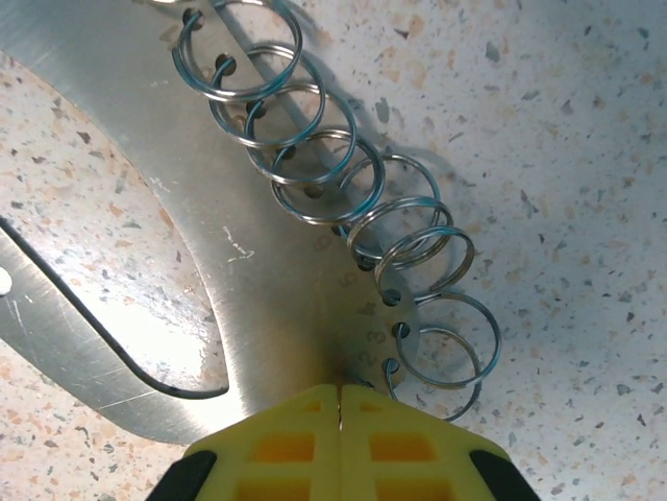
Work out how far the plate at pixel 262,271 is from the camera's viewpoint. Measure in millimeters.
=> Depth: 93 millimetres.
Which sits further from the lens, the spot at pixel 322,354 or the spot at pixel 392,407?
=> The spot at pixel 322,354 is the farther one.
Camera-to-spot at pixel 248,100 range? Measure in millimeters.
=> Approximately 83 millimetres.
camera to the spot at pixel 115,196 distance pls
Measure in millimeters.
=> 88 millimetres.
